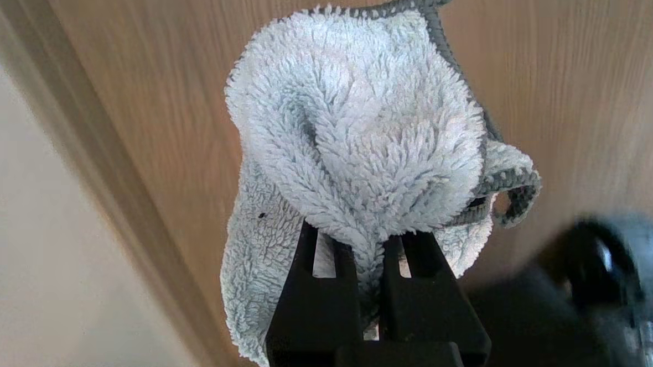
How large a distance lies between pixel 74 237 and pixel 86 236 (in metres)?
0.015

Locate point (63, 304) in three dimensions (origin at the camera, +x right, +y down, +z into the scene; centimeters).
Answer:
(-25.0, 11.5, 33.9)

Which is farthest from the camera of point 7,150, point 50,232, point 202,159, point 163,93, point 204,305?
point 204,305

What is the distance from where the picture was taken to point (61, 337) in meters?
0.335

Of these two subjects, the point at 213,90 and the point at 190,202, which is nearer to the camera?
the point at 213,90

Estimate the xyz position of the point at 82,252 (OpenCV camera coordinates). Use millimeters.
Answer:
(-250, 71, 367)

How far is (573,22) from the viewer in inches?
14.17

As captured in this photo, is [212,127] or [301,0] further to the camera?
[212,127]

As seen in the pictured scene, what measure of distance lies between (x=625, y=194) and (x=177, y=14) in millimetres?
591

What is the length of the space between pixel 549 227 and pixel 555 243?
36mm

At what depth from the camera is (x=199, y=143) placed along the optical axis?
428 millimetres

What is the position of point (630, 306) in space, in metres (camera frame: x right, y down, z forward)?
(0.298, 0.121, 0.350)

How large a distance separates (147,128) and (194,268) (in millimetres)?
237

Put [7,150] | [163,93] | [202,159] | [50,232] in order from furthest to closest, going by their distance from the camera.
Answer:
[202,159] → [163,93] → [50,232] → [7,150]

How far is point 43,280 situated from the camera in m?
0.320

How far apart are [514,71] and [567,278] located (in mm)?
305

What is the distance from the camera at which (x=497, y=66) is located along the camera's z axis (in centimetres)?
38.4

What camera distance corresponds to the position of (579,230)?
1.554 ft

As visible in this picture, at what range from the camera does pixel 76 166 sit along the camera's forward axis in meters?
0.360

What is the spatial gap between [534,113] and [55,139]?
19.81 inches

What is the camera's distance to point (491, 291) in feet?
1.616

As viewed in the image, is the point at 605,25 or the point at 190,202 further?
the point at 190,202

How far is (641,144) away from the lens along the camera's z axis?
44.1cm
